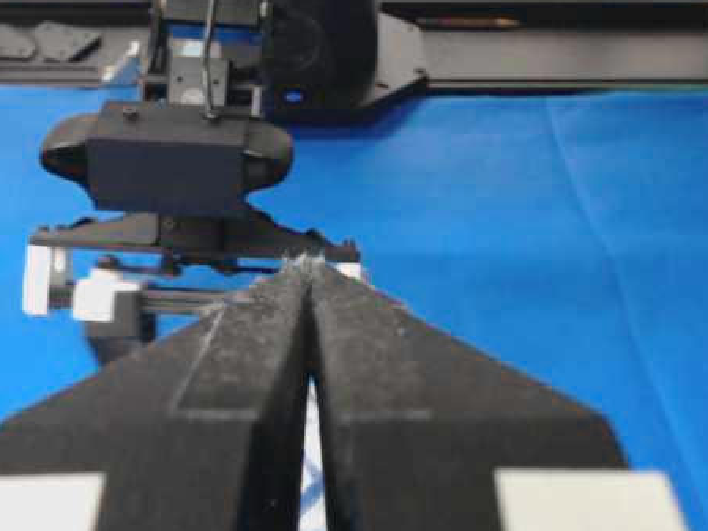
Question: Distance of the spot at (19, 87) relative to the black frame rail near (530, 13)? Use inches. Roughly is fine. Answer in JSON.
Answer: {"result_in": 18}

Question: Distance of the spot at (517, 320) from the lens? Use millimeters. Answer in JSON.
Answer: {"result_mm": 583}

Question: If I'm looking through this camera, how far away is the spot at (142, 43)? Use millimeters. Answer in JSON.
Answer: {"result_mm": 877}

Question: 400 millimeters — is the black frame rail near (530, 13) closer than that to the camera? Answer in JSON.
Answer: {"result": false}

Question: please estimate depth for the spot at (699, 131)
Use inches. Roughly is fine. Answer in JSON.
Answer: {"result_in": 29}

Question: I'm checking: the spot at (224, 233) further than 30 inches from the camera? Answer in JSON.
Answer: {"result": false}

